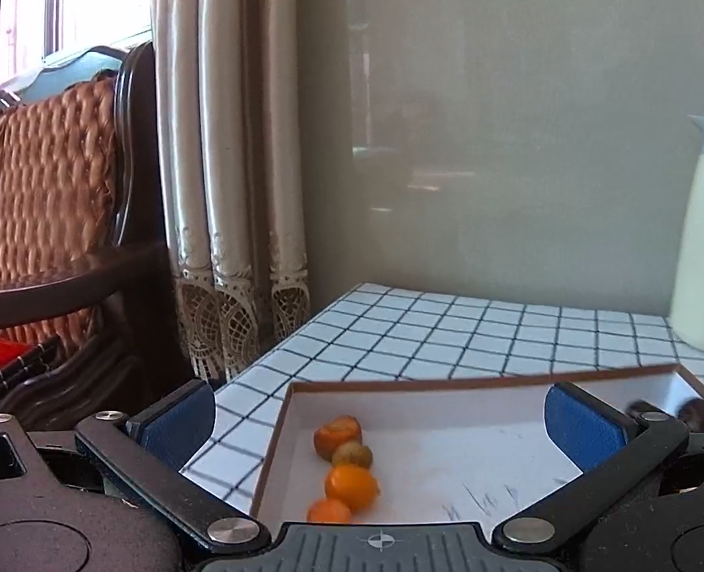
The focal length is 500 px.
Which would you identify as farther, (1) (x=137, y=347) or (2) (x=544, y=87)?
(1) (x=137, y=347)

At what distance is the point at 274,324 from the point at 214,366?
0.116 meters

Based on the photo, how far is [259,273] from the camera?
737 millimetres

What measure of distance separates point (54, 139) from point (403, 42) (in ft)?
2.194

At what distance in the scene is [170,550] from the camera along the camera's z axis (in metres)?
0.057

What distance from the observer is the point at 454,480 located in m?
0.335

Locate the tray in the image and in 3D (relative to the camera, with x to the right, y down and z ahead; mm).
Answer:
(450, 383), at (77, 77, 388)

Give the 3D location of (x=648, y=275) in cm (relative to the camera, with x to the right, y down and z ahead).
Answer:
(39.4, -1.0, 59.0)

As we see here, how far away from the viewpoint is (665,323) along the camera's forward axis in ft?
1.805

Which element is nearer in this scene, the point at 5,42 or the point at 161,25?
the point at 161,25

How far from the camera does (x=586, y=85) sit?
560mm

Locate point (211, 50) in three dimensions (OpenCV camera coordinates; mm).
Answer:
(-192, -312, 605)

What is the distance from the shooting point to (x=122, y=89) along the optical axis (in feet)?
2.348

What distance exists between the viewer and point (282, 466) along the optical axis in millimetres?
330

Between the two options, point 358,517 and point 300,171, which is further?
point 300,171

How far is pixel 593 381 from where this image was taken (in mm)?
378

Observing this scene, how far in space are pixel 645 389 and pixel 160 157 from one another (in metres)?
0.694

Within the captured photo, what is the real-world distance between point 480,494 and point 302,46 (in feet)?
2.195
